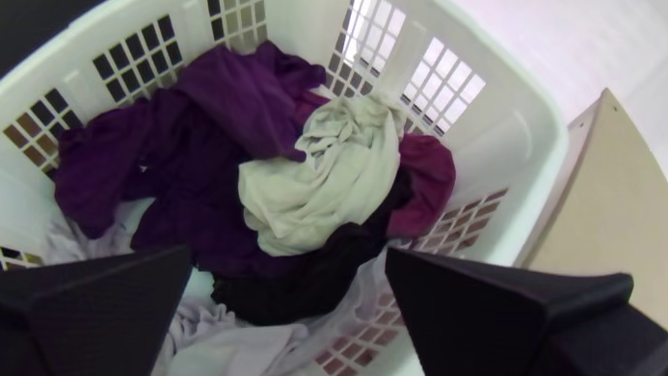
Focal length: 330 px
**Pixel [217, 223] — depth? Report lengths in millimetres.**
380 mm

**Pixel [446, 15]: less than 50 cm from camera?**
yes

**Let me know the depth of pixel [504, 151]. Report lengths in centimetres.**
33.1 cm

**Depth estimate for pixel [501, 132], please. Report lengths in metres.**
0.336 m

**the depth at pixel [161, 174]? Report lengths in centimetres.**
38.8 cm

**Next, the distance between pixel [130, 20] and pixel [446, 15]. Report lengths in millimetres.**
331 mm

